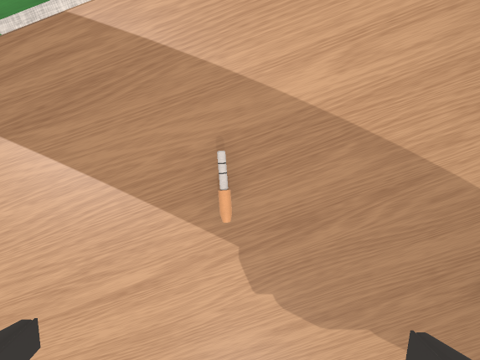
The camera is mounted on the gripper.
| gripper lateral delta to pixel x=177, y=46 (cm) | 3.5 left |
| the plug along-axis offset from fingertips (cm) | 15.2 |
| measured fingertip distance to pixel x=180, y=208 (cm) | 16.2 |
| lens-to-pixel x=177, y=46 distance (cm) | 22.4 |
